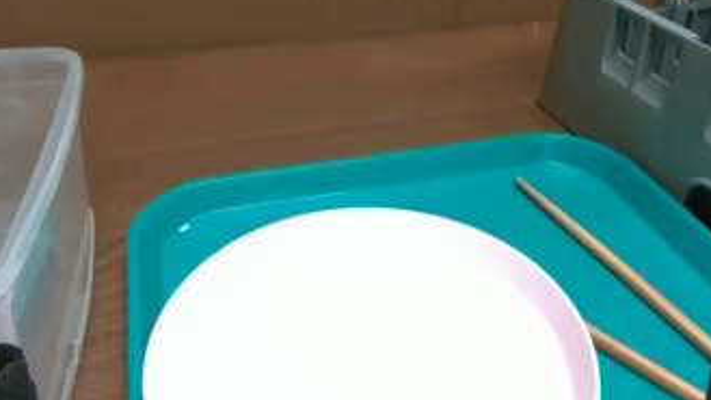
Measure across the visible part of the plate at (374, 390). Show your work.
Real size ≈ 18.5 cm
Opposite edges: (145, 365), (597, 365)
Apparent size = 597 − 145 = 452 px
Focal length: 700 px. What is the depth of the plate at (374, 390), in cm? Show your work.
Depth = focal length × real size ÷ apparent size = 700 × 18.5 ÷ 452 = 28.7 cm
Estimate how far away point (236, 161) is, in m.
0.462
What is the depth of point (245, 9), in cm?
60.4
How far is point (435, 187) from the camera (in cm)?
43.5
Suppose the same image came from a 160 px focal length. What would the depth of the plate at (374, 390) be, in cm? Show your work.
Depth = focal length × real size ÷ apparent size = 160 × 18.5 ÷ 452 = 6.5 cm
